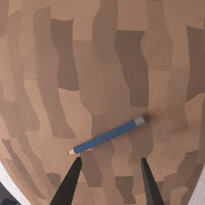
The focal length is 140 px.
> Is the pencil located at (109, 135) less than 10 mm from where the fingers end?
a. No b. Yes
a
